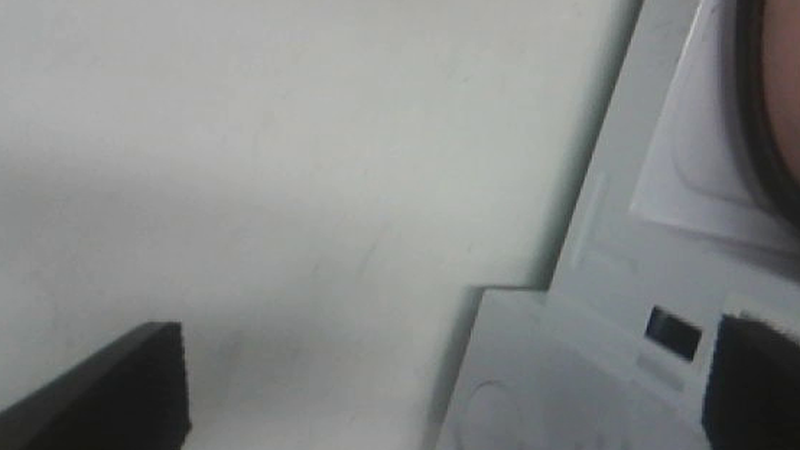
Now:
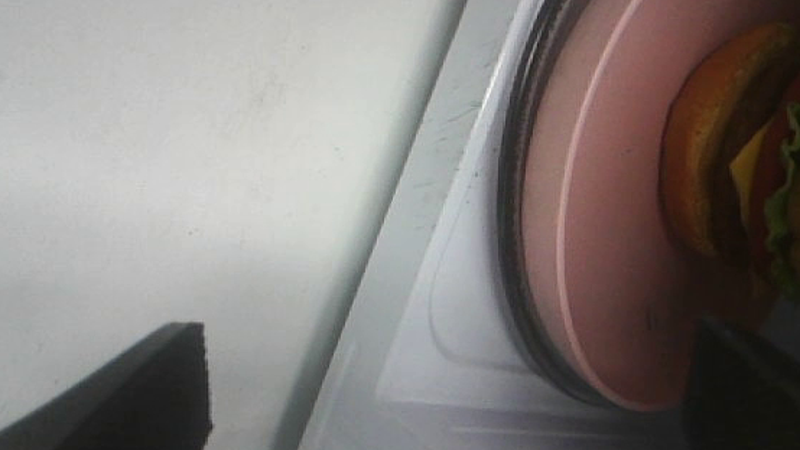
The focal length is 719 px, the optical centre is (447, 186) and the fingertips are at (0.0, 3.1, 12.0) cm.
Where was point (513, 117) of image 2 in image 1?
out of view
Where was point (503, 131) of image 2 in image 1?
out of view
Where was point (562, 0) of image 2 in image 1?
out of view
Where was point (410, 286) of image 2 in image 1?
[658, 113]
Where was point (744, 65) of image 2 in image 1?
out of view
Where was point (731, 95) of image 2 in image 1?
out of view
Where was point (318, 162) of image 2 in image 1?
[560, 16]
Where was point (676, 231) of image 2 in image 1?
out of view
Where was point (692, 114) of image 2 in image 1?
out of view
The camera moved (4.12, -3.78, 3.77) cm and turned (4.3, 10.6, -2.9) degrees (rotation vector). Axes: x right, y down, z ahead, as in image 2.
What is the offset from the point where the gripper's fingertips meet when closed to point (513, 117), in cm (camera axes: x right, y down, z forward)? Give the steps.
Match in image 1: out of view, so can't triangulate
Estimated depth ~ 25.7 cm
Right of the camera = (x - centre x) * depth / focal length = (513 - 447) * 25.7 / 719 = 2.4 cm
Down from the camera = (y - centre y) * depth / focal length = (117 - 186) * 25.7 / 719 = -2.5 cm
From the fingertips = (right, down, depth) - fingertips = (2.4, -2.5, 25.7) - (0.0, 3.1, 12.0) = (2.4, -5.6, 13.7) cm
Is that point where the fingertips would close? no
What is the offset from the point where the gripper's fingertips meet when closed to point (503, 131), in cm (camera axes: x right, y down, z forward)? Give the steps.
Match in image 1: out of view, so can't triangulate
Estimated depth ~ 26.1 cm
Right of the camera = (x - centre x) * depth / focal length = (503 - 447) * 26.1 / 719 = 2.0 cm
Down from the camera = (y - centre y) * depth / focal length = (131 - 186) * 26.1 / 719 = -2.0 cm
From the fingertips = (right, down, depth) - fingertips = (2.0, -2.0, 26.1) - (0.0, 3.1, 12.0) = (2.0, -5.1, 14.1) cm
Is that point where the fingertips would close? no
